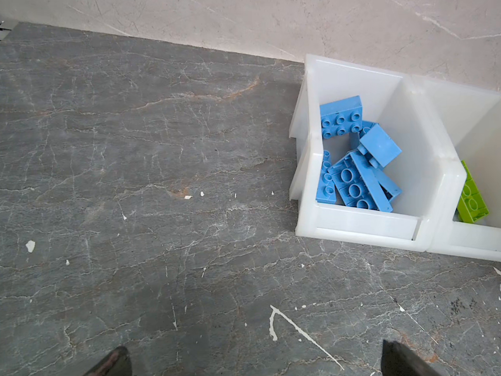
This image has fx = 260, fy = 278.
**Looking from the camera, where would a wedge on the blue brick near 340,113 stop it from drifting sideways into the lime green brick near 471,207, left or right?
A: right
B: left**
A: right

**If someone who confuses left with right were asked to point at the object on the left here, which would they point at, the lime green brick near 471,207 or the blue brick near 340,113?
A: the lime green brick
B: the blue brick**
A: the lime green brick

